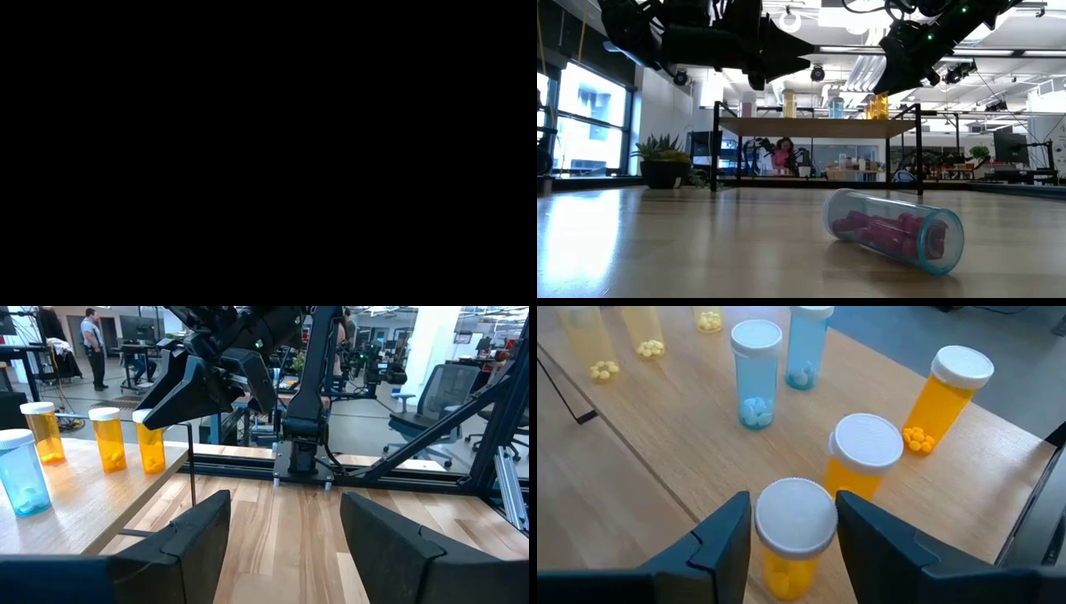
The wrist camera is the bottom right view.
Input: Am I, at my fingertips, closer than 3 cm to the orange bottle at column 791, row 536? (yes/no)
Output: Yes.
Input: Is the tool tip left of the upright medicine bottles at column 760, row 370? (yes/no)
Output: No.
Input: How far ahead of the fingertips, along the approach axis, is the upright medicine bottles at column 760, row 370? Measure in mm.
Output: 74 mm.
